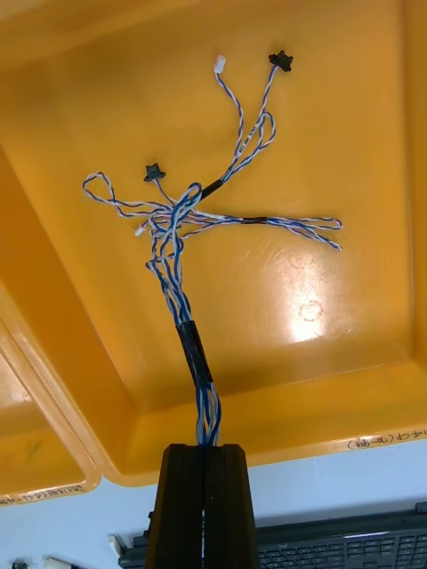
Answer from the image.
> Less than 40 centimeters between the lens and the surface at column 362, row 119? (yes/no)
Yes.
